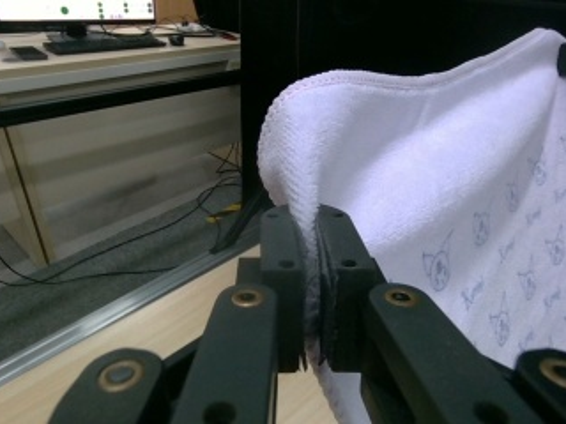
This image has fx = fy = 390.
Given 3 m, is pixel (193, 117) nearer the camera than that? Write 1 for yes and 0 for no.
1
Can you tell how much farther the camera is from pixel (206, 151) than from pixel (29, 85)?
0.74 m
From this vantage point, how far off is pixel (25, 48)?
1.25 m
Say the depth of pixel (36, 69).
1.13 m
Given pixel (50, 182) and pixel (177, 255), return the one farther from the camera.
Pixel (177, 255)
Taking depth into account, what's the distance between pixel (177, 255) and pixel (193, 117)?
0.62 m
